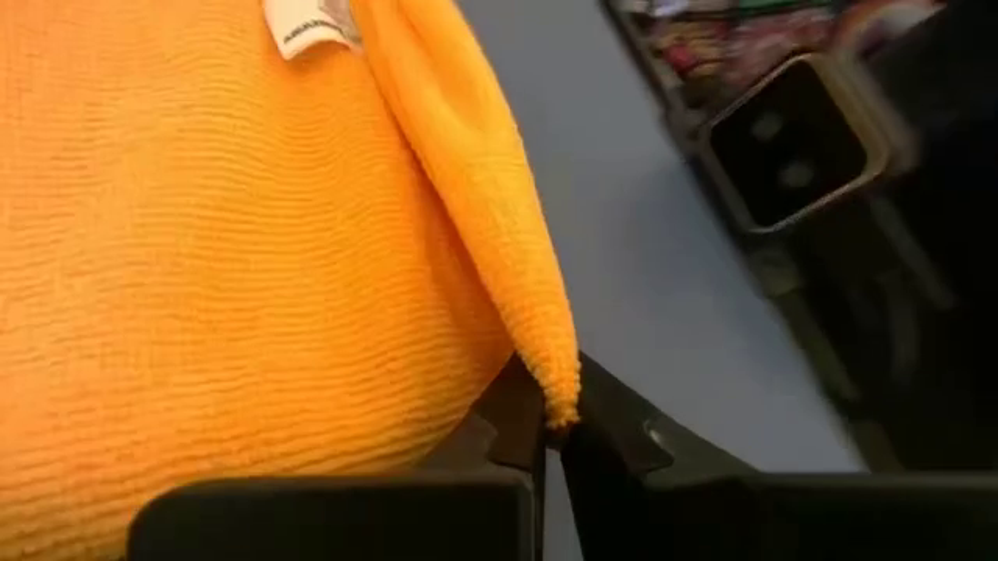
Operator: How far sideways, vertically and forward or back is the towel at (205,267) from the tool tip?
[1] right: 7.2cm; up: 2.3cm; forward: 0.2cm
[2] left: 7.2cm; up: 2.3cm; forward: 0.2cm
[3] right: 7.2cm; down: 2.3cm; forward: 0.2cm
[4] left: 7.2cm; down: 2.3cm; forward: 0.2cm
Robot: 2
